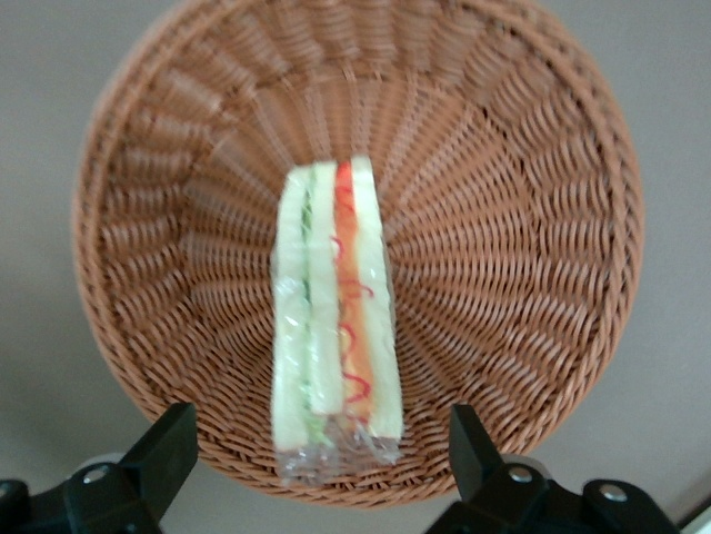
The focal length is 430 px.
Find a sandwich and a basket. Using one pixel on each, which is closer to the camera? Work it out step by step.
Sandwich: pixel (333, 324), depth ~ 17.6 cm
Basket: pixel (533, 256), depth ~ 26.1 cm
Depths: 17.6 < 26.1
Answer: sandwich
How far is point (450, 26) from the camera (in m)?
0.207
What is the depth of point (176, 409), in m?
0.140
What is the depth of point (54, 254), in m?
0.282
